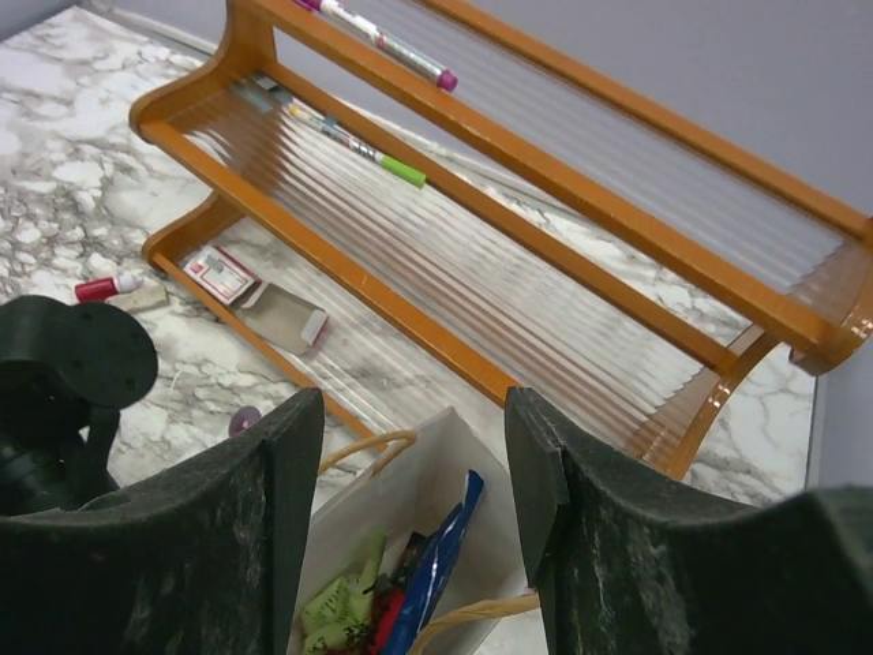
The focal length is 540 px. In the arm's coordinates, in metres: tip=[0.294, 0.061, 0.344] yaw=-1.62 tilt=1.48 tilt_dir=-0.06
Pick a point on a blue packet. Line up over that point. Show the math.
Blue packet: at (426, 590)
Where the gripper would land: (382, 568)
Error right in the image ≈ 0.019 m
Error up in the image ≈ -0.026 m
Image right, in the arm's axes = (cos(yaw), sin(yaw)) = (cos(-1.62), sin(-1.62)) = (-0.049, -0.999)
Image up, in the arm's axes = (-sin(yaw), cos(yaw)) = (0.999, -0.049)
Move = error right × image right + error up × image up = 0.019 × (-0.049, -0.999) + (-0.026) × (0.999, -0.049) = (-0.027, -0.018) m
Target = tip + move = (0.294, 0.061) + (-0.027, -0.018) = (0.267, 0.043) m
Distance to move = √((-0.027)² + (-0.018)²) = 0.032 m
Lined up already (within 0.02 m)? 0.032 ≥ 0.02, so no
